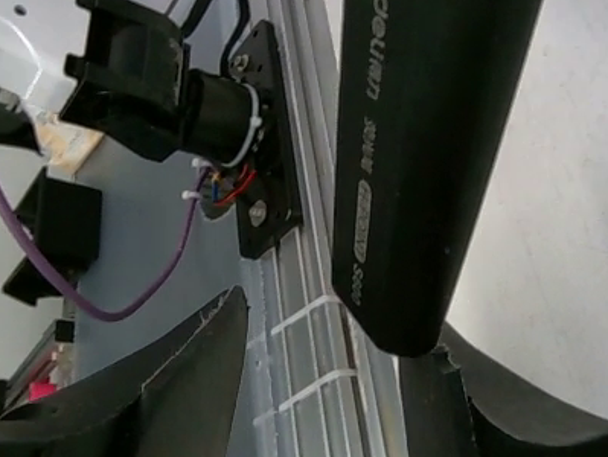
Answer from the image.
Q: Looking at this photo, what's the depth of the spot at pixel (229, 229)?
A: around 49.4cm
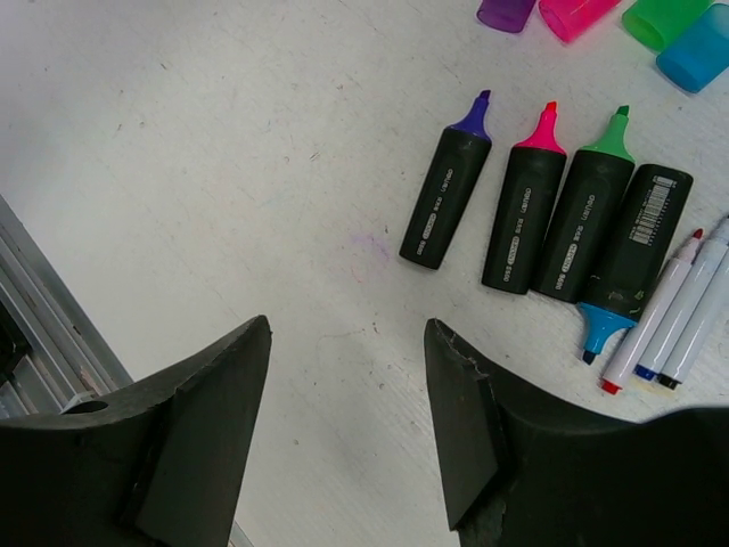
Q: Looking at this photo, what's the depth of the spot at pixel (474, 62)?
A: around 24.9cm
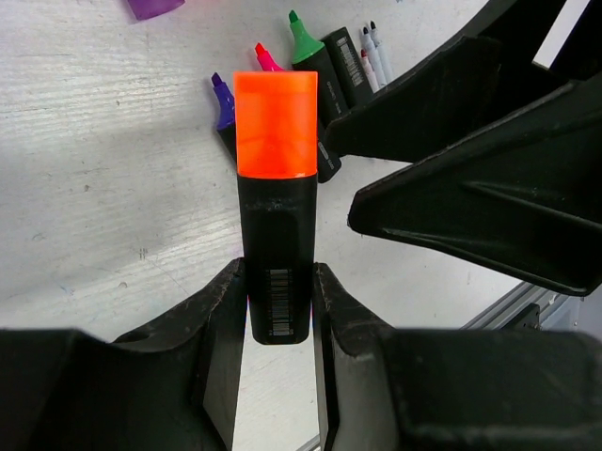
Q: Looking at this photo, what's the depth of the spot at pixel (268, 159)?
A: around 11.7cm
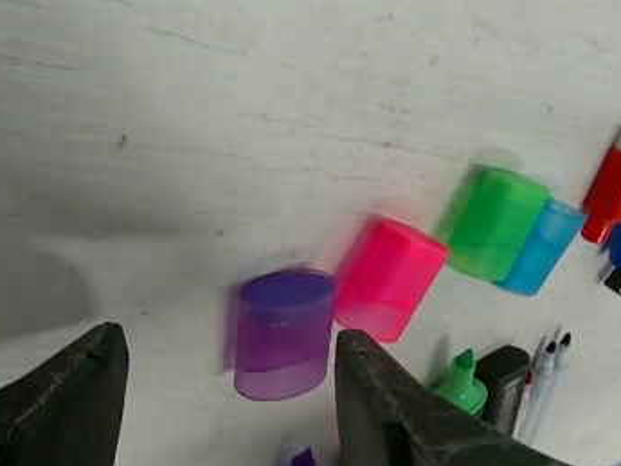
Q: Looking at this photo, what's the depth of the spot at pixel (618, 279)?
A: around 29.4cm
